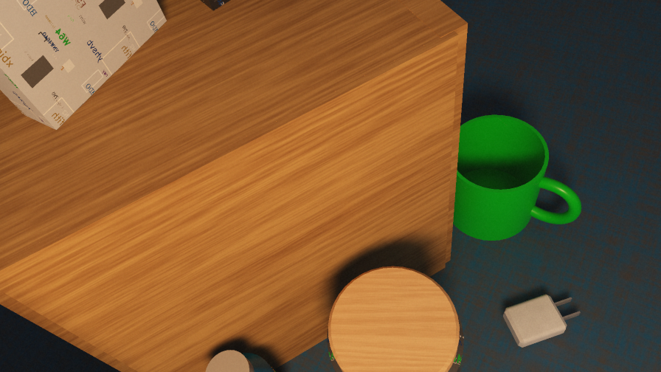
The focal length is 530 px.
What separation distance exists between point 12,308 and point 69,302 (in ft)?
0.080

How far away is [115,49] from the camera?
0.913ft

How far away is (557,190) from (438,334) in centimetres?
19.0

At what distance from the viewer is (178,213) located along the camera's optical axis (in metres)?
0.252

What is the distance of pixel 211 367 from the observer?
348mm

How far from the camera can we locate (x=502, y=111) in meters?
0.568

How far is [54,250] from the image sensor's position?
0.230 meters

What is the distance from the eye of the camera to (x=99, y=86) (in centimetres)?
27.8

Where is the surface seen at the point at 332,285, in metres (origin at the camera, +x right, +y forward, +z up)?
(0.001, 0.390, -0.073)

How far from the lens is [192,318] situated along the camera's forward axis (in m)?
0.326

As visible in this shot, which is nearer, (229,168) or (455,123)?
(229,168)

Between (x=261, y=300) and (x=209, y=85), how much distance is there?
154 mm

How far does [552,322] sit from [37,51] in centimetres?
39.9

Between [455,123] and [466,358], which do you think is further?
[466,358]

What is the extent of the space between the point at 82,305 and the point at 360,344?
0.501 ft

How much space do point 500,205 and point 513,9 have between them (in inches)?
13.13

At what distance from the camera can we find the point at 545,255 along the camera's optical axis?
470 millimetres

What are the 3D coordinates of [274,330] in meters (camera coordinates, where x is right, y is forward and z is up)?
(-0.042, 0.396, -0.108)

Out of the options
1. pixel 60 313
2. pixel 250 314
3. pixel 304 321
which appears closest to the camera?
pixel 60 313

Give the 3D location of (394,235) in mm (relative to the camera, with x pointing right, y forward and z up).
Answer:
(46, 382, -36)

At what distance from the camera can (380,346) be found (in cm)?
30.8

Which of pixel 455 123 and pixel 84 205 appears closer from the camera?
pixel 84 205

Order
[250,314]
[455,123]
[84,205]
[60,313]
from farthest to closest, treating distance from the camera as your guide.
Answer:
[250,314] > [455,123] > [60,313] > [84,205]
